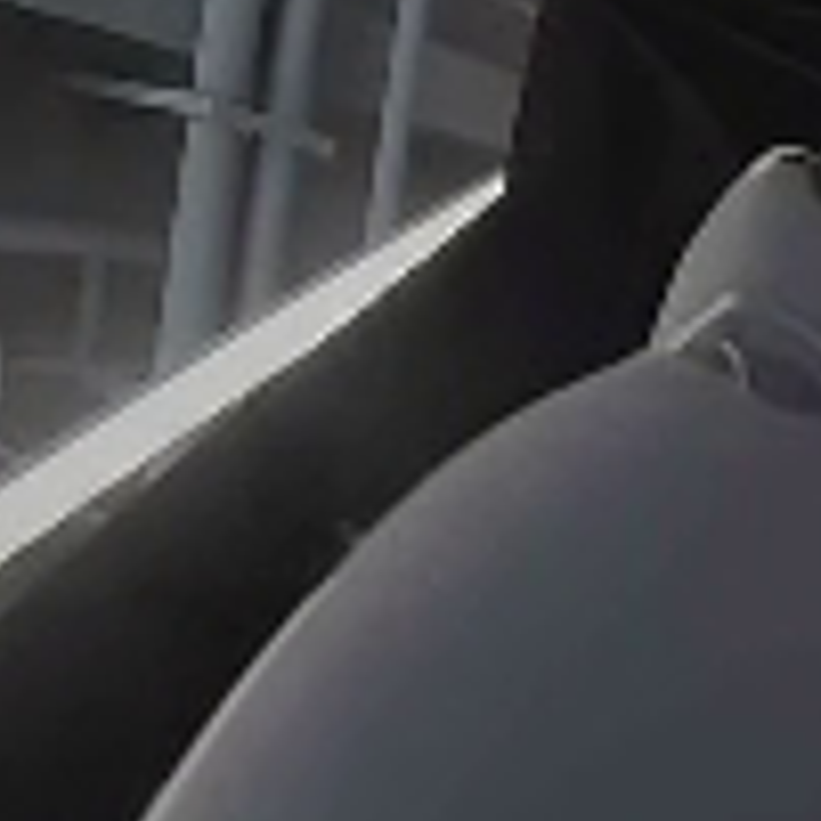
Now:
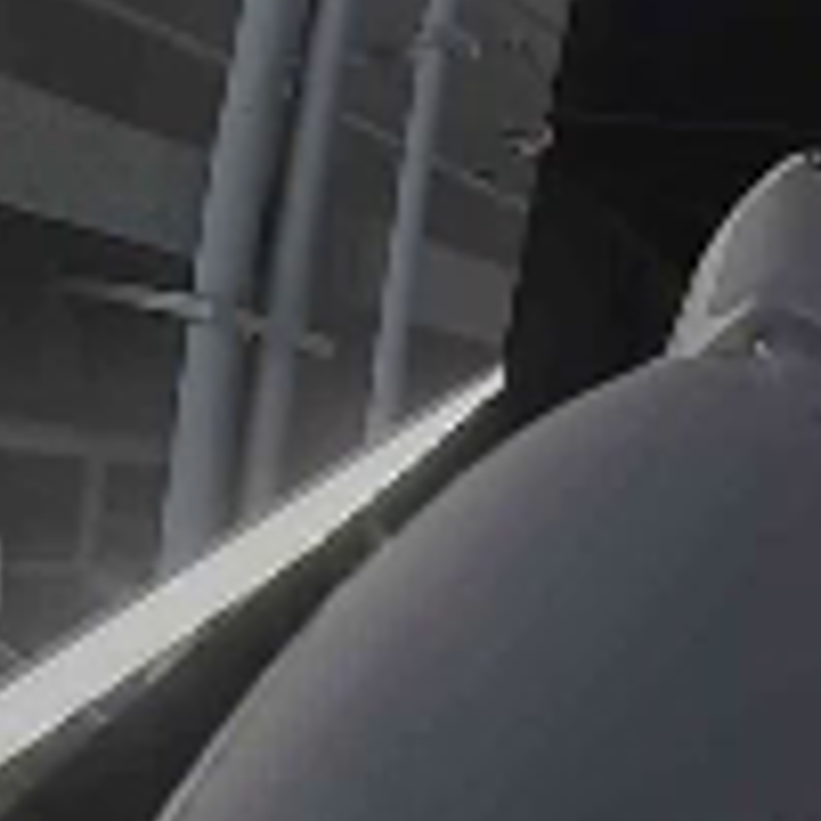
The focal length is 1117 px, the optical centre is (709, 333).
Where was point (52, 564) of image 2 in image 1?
[50, 361]
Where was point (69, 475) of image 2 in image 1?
[66, 273]
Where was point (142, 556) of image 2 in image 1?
[140, 354]
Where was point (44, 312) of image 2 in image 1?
[41, 107]
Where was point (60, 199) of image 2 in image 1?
out of view
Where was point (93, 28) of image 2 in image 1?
out of view
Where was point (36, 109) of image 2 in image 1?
out of view
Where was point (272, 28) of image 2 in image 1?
out of view
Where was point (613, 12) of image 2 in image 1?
out of view
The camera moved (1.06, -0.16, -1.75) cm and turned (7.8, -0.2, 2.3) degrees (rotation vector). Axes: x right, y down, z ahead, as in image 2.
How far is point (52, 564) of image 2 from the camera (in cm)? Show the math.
Match in image 1: (50, 361)
Lens distortion: too large to triangulate
Depth by eye ≈ 211.4 cm
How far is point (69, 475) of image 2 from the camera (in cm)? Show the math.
Match in image 1: (66, 273)
Lens distortion: too large to triangulate
Depth by eye ≈ 213.4 cm
